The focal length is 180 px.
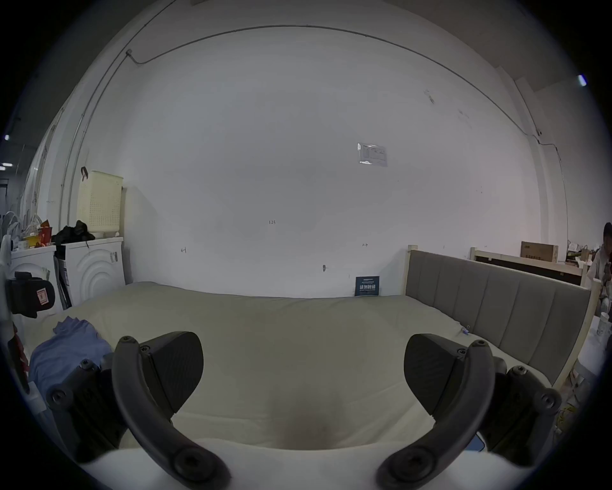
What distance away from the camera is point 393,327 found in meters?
0.678

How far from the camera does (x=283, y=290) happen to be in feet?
3.745

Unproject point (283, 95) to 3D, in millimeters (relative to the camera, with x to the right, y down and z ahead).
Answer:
(-169, -1119, 1043)

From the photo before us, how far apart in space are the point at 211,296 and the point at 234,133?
1097 mm

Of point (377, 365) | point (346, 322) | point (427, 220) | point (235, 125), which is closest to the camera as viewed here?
point (377, 365)

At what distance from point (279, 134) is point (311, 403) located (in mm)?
1367

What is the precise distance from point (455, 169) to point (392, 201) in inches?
33.46

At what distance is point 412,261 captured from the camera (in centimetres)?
106.4

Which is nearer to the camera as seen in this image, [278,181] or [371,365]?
[371,365]

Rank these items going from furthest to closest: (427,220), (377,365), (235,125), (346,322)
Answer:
1. (427,220)
2. (235,125)
3. (346,322)
4. (377,365)

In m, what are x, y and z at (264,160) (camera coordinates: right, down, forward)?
(-0.272, -0.548, 1.077)

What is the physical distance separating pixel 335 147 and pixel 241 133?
658 millimetres

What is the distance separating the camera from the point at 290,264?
3.726 feet

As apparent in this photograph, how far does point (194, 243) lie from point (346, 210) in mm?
1042

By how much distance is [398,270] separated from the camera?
1195 millimetres

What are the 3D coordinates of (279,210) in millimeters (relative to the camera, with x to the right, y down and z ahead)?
(-170, -218, 1108)

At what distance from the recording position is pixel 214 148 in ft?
3.418

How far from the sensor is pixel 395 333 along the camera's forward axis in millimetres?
629

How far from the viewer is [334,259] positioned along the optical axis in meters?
1.155

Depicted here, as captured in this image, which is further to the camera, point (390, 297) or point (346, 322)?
point (390, 297)

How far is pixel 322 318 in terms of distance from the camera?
80.2 centimetres

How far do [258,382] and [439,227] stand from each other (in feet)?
5.064

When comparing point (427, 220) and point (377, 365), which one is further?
point (427, 220)
